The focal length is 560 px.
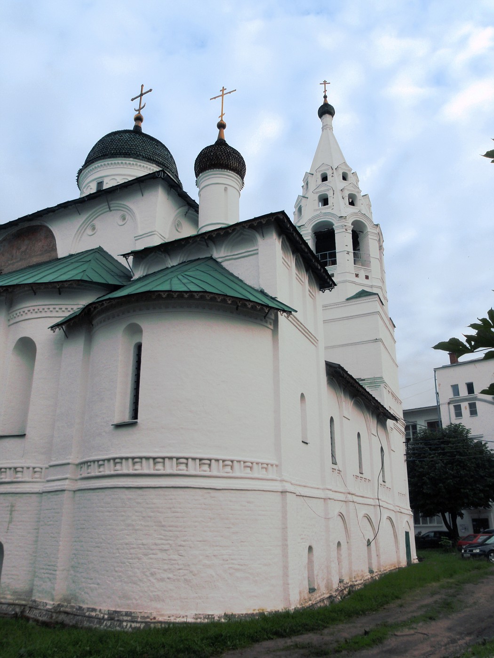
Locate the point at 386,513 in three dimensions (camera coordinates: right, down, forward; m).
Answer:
(4.85, 6.45, 19.62)

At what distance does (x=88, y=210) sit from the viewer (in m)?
16.6

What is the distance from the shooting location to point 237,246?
523 inches

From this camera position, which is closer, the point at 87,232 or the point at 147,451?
the point at 147,451

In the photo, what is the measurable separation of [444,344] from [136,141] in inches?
738

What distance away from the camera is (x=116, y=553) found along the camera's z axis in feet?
32.5

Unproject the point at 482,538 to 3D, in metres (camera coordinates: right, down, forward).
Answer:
(9.41, 8.39, 22.50)

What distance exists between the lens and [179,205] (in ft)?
55.0

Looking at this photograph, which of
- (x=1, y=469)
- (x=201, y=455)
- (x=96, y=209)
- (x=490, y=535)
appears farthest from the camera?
(x=490, y=535)

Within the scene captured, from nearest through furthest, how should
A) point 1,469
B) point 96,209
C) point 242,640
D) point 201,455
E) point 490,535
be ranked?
point 242,640, point 201,455, point 1,469, point 96,209, point 490,535

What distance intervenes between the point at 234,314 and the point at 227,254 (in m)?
2.43

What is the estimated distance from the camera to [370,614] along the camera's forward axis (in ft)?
36.4

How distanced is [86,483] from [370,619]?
19.6ft

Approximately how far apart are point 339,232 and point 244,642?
59.3 feet

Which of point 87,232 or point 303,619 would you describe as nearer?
point 303,619

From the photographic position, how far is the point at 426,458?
3116cm

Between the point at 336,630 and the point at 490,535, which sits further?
the point at 490,535

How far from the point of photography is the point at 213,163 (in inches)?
634

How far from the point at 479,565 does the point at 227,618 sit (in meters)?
12.8

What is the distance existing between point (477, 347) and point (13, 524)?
37.9ft

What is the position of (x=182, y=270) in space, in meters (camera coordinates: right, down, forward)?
(-1.45, -1.32, 12.63)

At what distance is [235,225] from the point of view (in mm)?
13023

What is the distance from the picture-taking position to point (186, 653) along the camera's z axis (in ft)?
25.9
